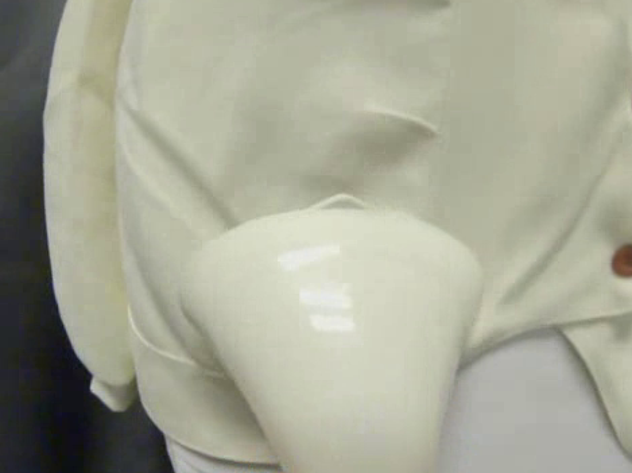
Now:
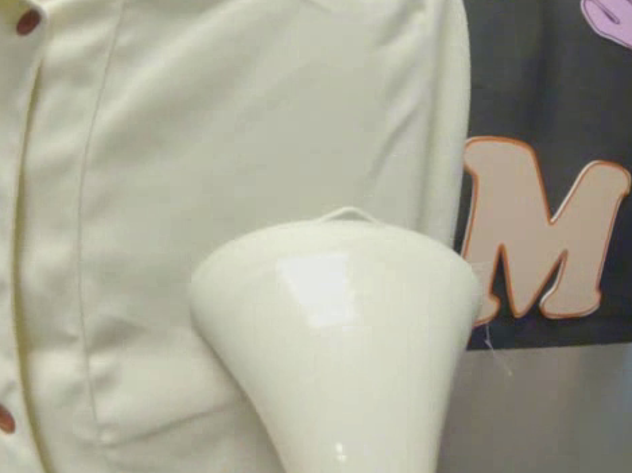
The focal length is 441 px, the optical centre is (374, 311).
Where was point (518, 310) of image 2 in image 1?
out of view
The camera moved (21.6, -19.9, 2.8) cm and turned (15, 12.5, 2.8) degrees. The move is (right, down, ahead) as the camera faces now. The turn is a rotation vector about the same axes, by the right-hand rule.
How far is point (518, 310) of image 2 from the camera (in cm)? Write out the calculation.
Match in image 1: out of view, so can't triangulate
Depth ≈ 66.4 cm
